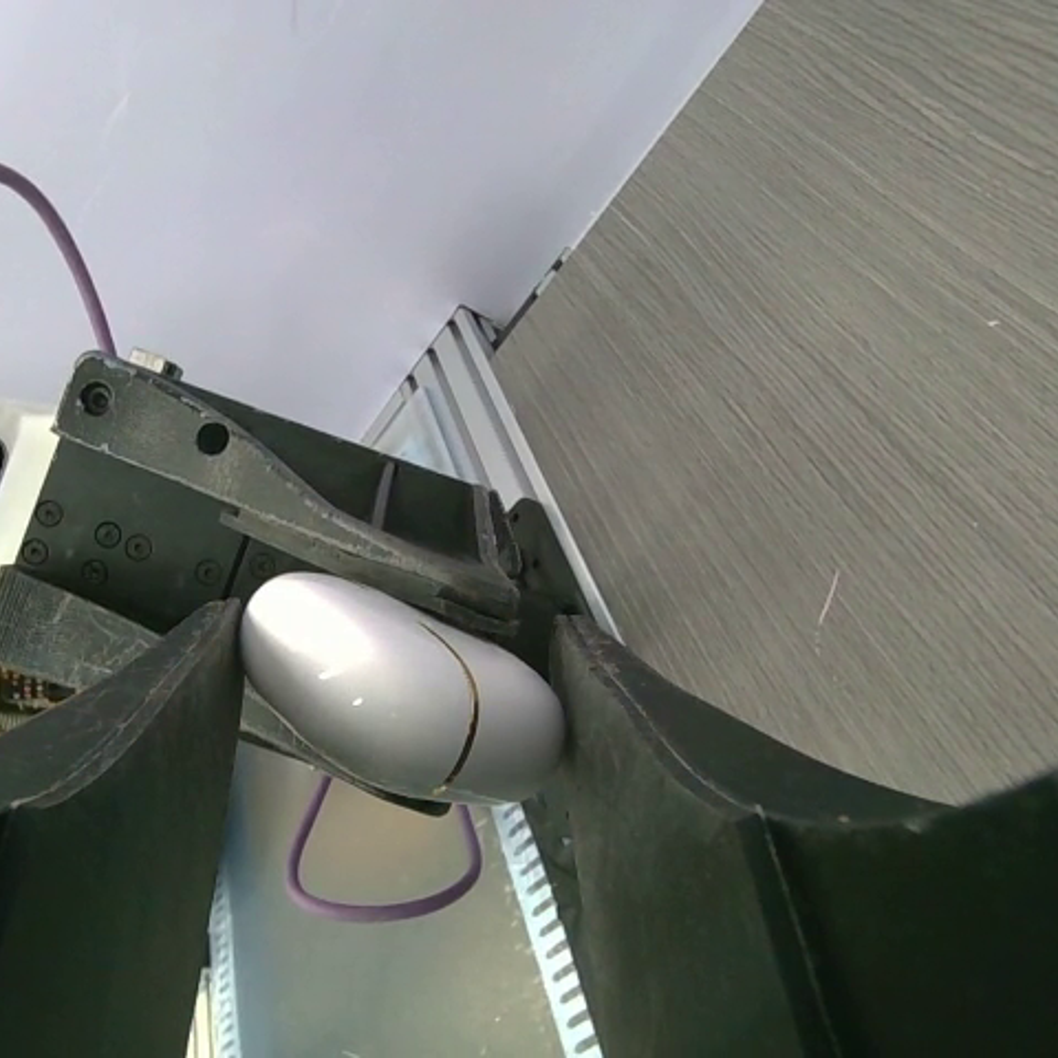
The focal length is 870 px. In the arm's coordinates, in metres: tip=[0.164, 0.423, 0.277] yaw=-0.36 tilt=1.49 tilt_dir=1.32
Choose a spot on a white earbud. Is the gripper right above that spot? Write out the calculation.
White earbud: at (426, 710)
Where the gripper would land: (1043, 833)
Error right in the picture ~ 0.021 m, ignoring height (the point only appears left of the landing spot because of the viewpoint)
Error up in the picture ~ -0.023 m, ignoring height (the point only appears above the landing spot because of the viewpoint)
Picture right, in the arm's axes = (cos(yaw), sin(yaw)) = (cos(-0.36), sin(-0.36)) = (0.936, -0.352)
Picture up, in the arm's axes = (-sin(yaw), cos(yaw)) = (0.352, 0.936)
Move = error right * picture right + error up * picture up = 0.021 * (0.936, -0.352) + (-0.023) * (0.352, 0.936) = (0.012, -0.029) m
Goal = tip + move = (0.164, 0.423) + (0.012, -0.029) = (0.176, 0.394) m
Length of the move = sqrt(0.012**2 + (-0.029)**2) = 0.031 m
Lined up (within 0.02 m)? 0.031 >= 0.02, so no
